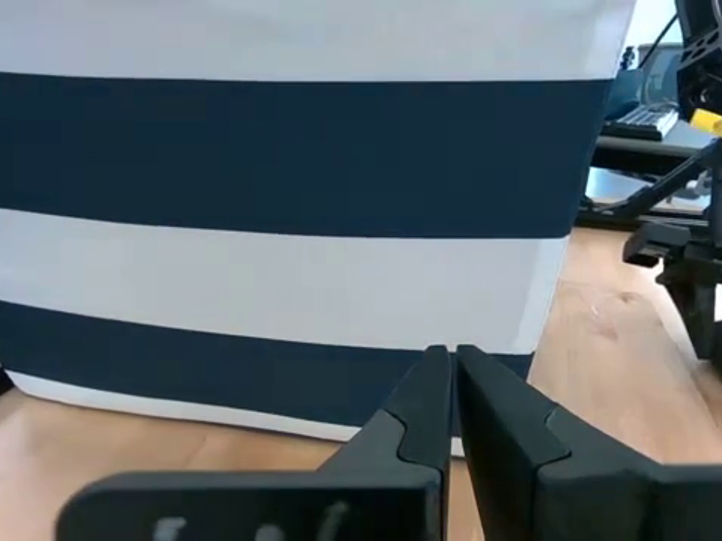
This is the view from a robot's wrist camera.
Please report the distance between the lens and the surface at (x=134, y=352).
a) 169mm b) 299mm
b) 299mm

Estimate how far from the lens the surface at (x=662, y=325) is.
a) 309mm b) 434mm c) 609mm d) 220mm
b) 434mm

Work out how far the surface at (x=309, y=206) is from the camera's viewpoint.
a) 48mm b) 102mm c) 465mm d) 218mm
d) 218mm

